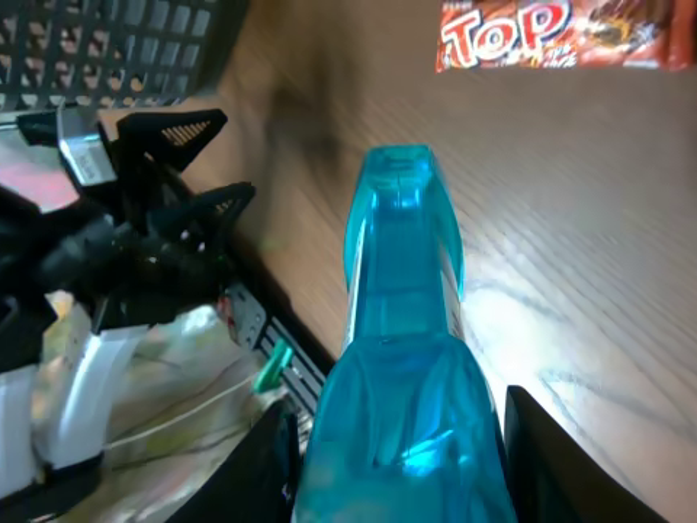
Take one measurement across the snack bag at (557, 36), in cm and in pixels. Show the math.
True span ≈ 16.1 cm
Endpoints: (440, 36), (693, 36)
Span in the image = 693 - 440 = 253 px
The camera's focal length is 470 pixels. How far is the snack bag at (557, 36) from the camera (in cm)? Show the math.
Distance from the camera = focal length · true span / span in the image = 470 · 16.1 / 253 = 29.9 cm
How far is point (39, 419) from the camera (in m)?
0.469
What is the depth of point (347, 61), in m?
0.422
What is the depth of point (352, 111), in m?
0.429
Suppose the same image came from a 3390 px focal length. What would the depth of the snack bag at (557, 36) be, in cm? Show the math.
Distance from the camera = focal length · true span / span in the image = 3390 · 16.1 / 253 = 215.7 cm
